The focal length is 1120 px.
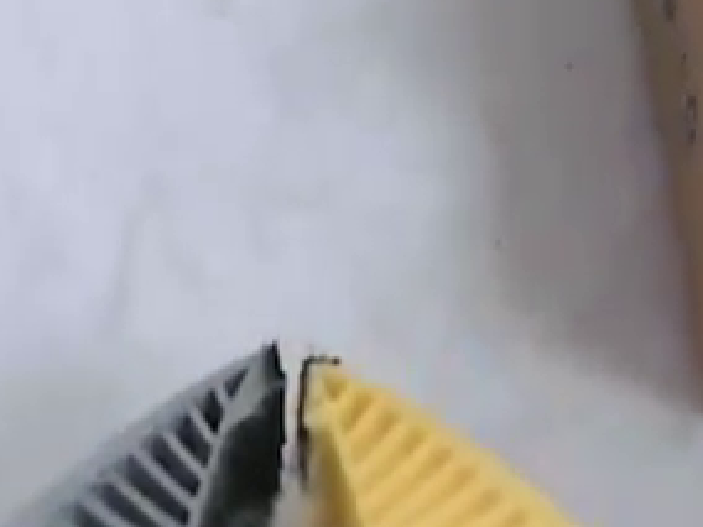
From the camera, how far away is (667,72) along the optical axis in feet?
0.604

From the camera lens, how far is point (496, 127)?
0.637 feet

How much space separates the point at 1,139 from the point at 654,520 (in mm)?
129

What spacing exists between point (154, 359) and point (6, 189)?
0.044 meters

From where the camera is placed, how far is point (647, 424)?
0.172 metres

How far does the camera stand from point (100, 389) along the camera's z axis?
7.16 inches

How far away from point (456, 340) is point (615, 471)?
0.031m

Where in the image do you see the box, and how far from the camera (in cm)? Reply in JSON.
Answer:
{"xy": [672, 50], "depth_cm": 18.0}

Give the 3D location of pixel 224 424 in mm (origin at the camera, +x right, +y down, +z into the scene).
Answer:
(-14, 17, 123)

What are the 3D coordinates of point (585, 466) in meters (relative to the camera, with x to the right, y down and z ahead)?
(0.035, 0.030, 0.170)

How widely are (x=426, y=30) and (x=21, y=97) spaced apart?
0.250 feet

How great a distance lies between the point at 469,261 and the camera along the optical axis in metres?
0.184

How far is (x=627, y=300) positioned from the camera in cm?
17.9

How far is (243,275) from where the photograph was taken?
0.187 m

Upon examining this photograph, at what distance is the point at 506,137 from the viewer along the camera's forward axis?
0.633 ft
